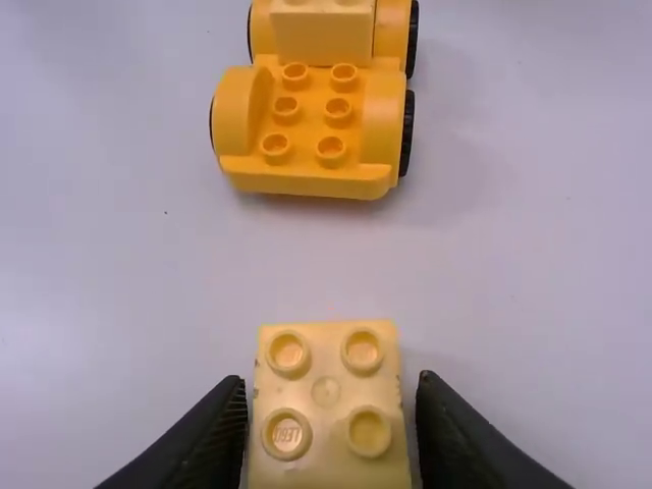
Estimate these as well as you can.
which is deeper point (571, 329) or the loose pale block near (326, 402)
point (571, 329)
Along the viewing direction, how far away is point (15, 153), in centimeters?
about 15.5 centimeters
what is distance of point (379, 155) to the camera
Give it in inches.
about 4.4 inches
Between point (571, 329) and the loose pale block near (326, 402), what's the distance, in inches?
about 2.8 inches
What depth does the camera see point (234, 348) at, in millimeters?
about 111 millimeters
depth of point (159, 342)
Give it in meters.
about 0.113 meters
